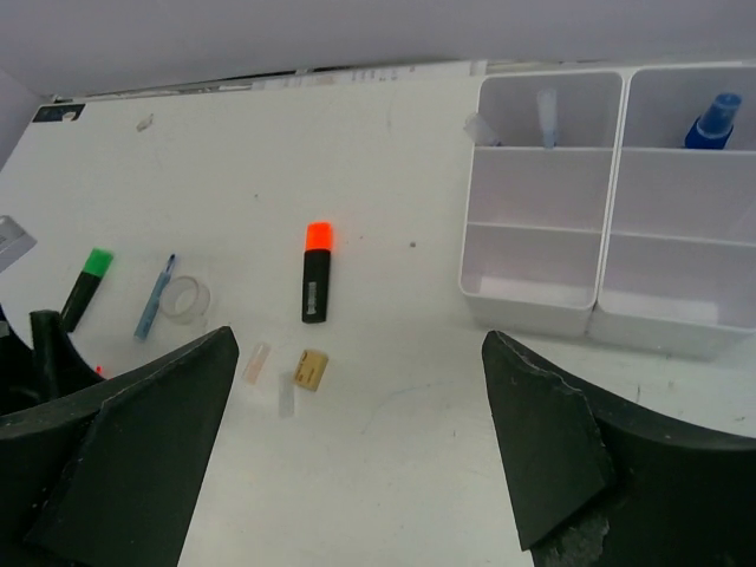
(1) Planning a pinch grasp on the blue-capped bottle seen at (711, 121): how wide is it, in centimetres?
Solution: approx. 2 cm
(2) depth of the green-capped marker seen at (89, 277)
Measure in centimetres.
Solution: approx. 55 cm
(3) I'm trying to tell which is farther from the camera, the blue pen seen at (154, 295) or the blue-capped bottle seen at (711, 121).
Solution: the blue pen
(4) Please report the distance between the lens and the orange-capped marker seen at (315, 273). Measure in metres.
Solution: approx. 0.46 m
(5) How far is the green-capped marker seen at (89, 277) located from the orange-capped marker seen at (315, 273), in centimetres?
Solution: approx. 30 cm
